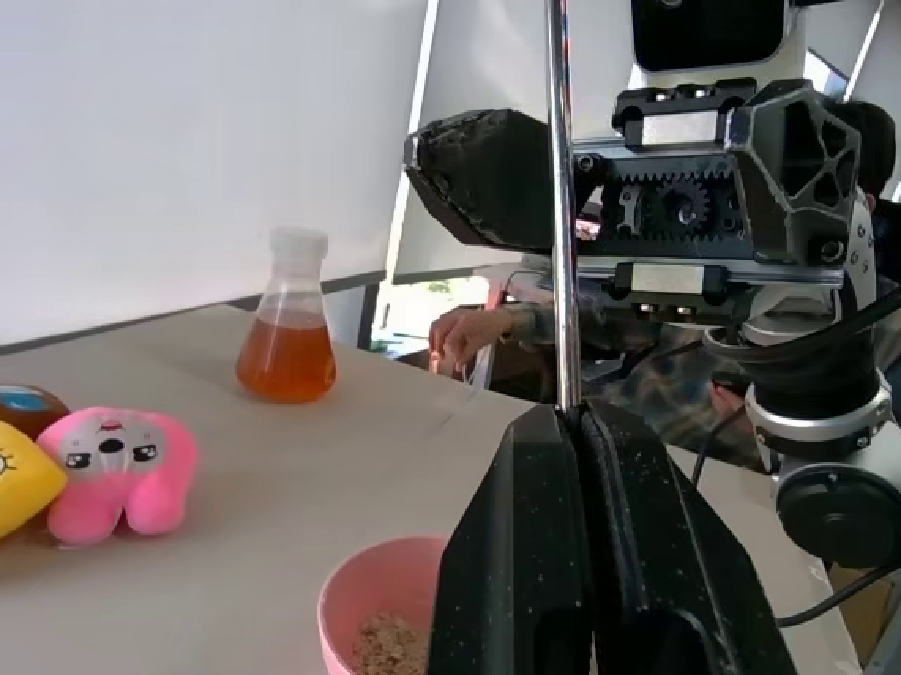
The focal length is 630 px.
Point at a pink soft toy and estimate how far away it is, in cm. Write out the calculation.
Location: (125, 467)
Edges: (113, 408), (126, 524)
Apparent size = sqrt((126 - 113)^2 + (524 - 408)^2) = 117 px
Physical size: about 7.7 cm
Depth = focal length * physical size / apparent size = 630 * 7.7 / 117 = 41.5 cm
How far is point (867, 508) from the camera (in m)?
0.295
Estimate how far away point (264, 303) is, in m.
0.599
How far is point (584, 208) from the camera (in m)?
0.163
